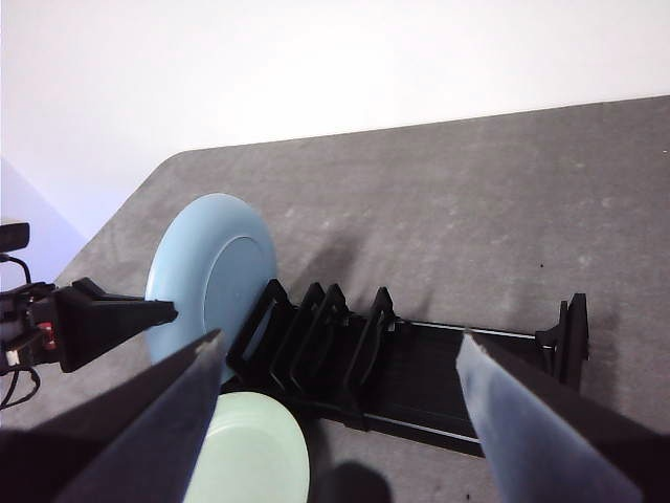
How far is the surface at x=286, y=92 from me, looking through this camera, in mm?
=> The camera is 817 mm from the surface at x=286, y=92.
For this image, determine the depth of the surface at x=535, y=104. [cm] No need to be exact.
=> About 67 cm.
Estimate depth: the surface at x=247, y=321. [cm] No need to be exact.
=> It's roughly 48 cm from the lens.
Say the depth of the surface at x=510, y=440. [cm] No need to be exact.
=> Approximately 10 cm.
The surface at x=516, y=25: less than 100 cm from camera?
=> yes
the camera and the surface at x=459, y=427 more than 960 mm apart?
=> no
